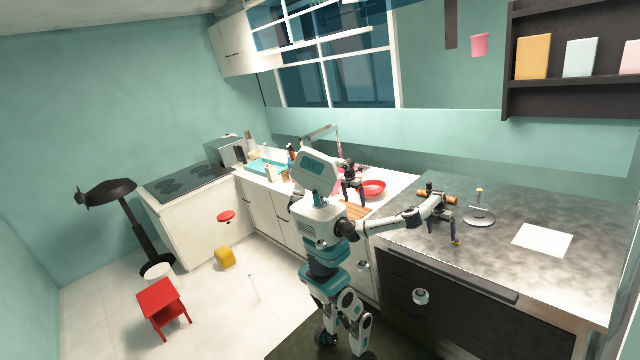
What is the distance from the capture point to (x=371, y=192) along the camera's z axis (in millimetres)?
2417

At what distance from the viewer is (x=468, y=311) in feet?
5.305

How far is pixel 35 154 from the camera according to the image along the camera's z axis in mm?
3314

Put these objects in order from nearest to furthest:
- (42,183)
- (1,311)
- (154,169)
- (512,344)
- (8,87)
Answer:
(512,344) < (1,311) < (8,87) < (42,183) < (154,169)

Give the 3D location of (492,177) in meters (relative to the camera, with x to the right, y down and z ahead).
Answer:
(2.206, -0.032, 3.692)

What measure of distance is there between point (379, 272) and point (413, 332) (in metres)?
0.513

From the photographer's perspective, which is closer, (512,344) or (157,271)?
(512,344)

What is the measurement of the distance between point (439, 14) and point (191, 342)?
4258 millimetres

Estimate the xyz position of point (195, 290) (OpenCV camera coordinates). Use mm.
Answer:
(-1357, 1204, 3147)

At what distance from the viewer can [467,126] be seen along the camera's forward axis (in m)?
2.525

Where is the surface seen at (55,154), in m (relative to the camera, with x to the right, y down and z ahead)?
(-3.139, -0.303, 3.426)

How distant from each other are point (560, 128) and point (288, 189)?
2207mm

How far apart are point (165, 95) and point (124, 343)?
120.82 inches

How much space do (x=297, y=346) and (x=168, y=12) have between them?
406.9cm

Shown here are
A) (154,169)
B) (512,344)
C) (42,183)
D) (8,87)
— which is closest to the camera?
(512,344)

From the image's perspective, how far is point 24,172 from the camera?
3282mm

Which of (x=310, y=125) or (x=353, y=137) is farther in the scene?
(x=310, y=125)

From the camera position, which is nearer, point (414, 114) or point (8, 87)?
point (414, 114)

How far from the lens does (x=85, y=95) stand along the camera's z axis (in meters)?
3.506

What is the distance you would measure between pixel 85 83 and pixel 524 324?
473.3 centimetres

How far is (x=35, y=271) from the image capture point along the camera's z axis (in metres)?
3.291

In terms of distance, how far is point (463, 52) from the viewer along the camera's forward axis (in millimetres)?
3322

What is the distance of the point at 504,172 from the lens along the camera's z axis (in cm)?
355.8
